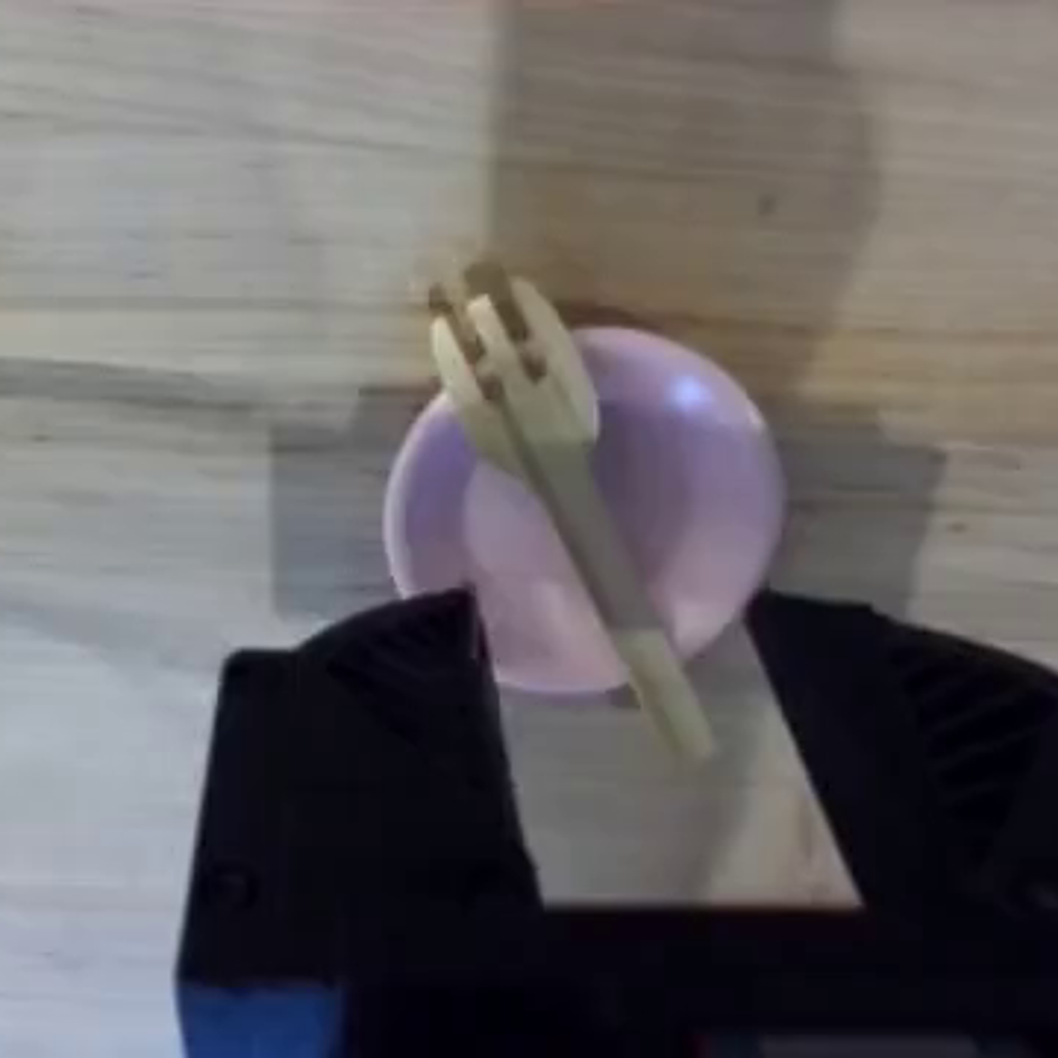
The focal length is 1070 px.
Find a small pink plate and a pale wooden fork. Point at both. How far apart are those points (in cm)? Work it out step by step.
Small pink plate: at (721, 486), depth ≈ 21.3 cm
Pale wooden fork: at (553, 456), depth ≈ 20.2 cm
Offset in the image plane ≈ 3.6 cm
Depth offset = 21.3 - 20.2 = 1.1 cm
Straight-line distance = √(offset in the image plane² + depth offset²) = √(3.6² + 1.1²) = 3.8 cm
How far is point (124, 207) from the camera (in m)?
0.200
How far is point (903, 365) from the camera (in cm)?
21.2
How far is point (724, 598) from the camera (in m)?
0.222
